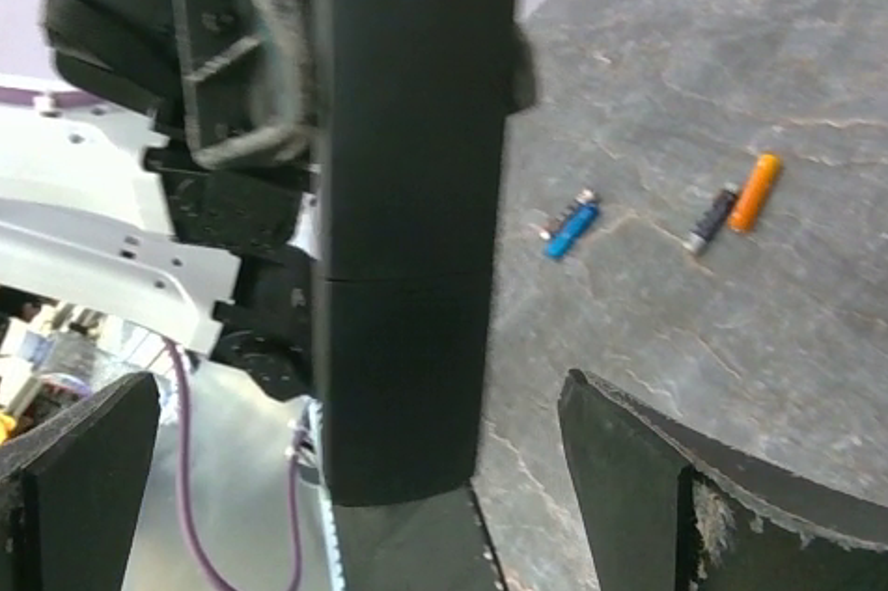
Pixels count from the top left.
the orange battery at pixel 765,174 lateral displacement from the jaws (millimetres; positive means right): 212
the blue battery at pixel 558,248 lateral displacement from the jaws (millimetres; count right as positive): 130
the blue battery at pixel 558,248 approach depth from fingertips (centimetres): 24
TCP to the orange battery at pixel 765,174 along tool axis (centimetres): 20
